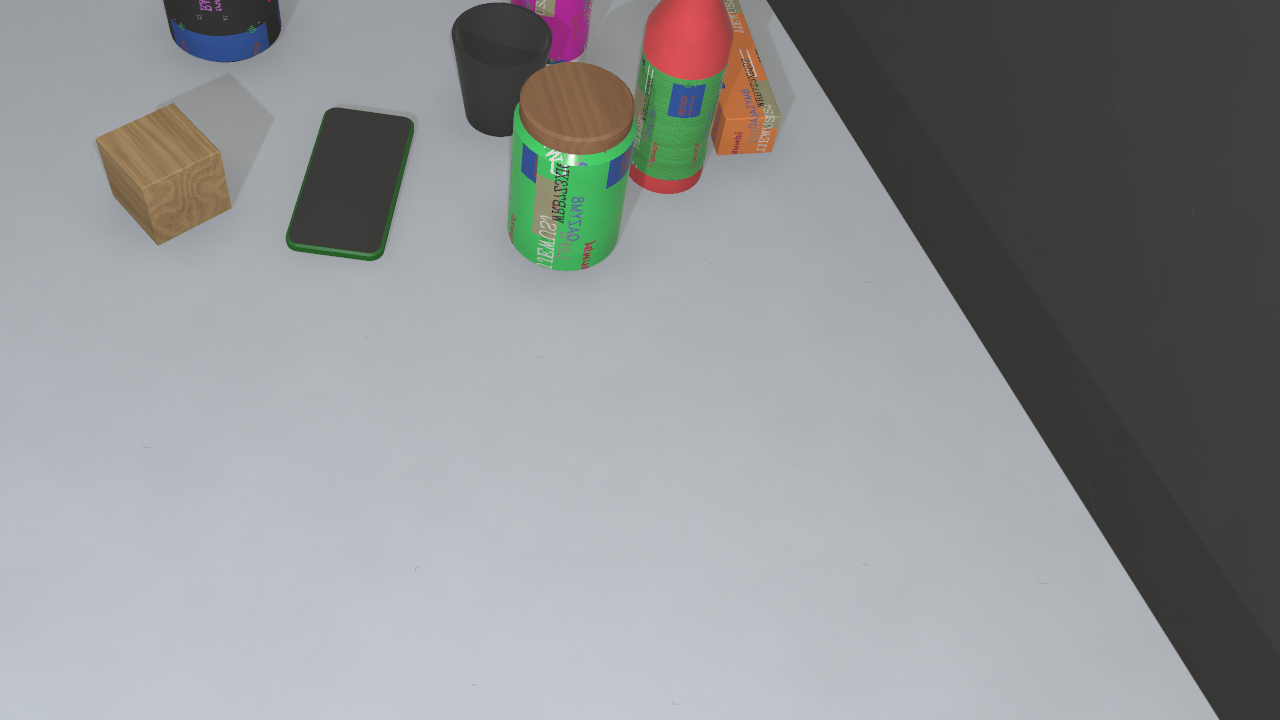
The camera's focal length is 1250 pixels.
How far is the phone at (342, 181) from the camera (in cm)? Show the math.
Real size ≈ 6.9 cm
Edge pixels: (306, 173), (397, 195)
Size in the image = √((397 − 306)² + (195 − 173)²) = 94 px
Depth = focal length × real size / size in the image = 1250 × 6.9 / 94 = 91.8 cm
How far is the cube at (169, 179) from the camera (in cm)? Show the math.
Real size ≈ 8.0 cm
Edge pixels: (139, 118), (193, 227)
Size in the image = √((193 − 139)² + (227 − 118)²) = 122 px
Depth = focal length × real size / size in the image = 1250 × 8.0 / 122 = 82.0 cm
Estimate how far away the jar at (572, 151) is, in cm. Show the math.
Real size ≈ 14.5 cm
Edge pixels: (566, 270), (578, 62)
Size in the image = √((578 − 566)² + (270 − 62)²) = 208 px
Depth = focal length × real size / size in the image = 1250 × 14.5 / 208 = 87.1 cm
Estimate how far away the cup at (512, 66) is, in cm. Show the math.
Real size ≈ 6.5 cm
Edge pixels: (459, 76), (546, 61)
Size in the image = √((546 − 459)² + (76 − 61)²) = 88 px
Depth = focal length × real size / size in the image = 1250 × 6.5 / 88 = 92.3 cm
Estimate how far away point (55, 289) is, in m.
0.835
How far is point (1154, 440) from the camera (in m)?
1.051
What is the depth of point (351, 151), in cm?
93.0
